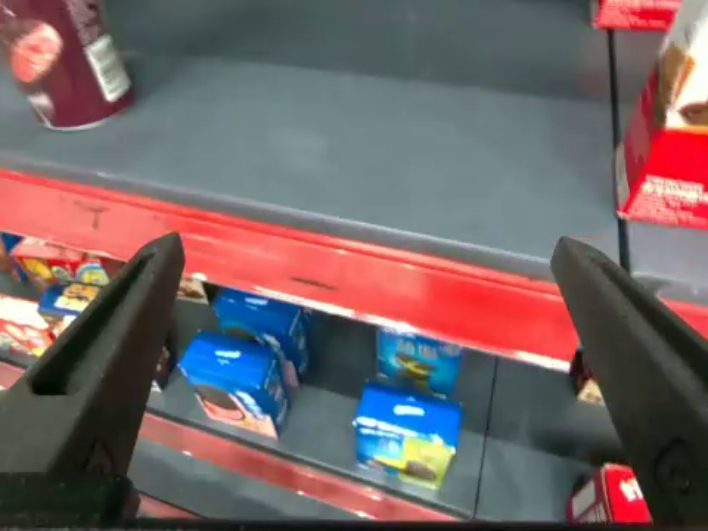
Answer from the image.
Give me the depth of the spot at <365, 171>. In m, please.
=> The camera is separated from the spot at <365, 171> by 0.256 m.
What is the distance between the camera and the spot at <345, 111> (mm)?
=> Looking through the camera, the spot at <345, 111> is about 293 mm away.
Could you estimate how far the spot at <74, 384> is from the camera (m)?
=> The spot at <74, 384> appears at a camera distance of 0.078 m.
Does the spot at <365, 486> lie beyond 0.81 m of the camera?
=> Nope
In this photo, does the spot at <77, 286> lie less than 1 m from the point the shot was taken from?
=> Yep
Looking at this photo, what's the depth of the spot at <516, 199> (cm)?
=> The spot at <516, 199> is at a depth of 23.4 cm.
